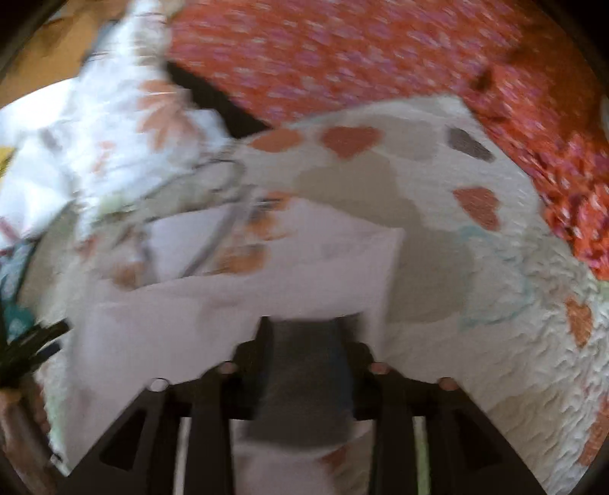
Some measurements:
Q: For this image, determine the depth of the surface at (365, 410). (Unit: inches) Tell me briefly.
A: The range from the camera to the surface at (365, 410) is 2.6 inches.
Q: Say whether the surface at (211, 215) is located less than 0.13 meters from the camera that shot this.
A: no
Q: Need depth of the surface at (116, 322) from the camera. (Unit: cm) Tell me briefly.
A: The range from the camera to the surface at (116, 322) is 18.1 centimeters.
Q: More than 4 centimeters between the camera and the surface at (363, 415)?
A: yes
